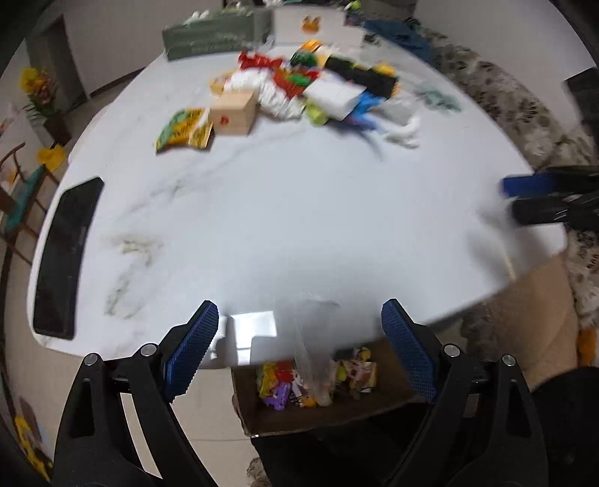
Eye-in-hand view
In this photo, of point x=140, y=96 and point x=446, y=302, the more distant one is point x=140, y=96.
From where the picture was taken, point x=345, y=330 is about 4.7in away.
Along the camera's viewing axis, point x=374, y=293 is 5.2in out.
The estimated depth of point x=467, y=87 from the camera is 39.7in.
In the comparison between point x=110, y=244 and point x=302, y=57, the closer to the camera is point x=110, y=244.
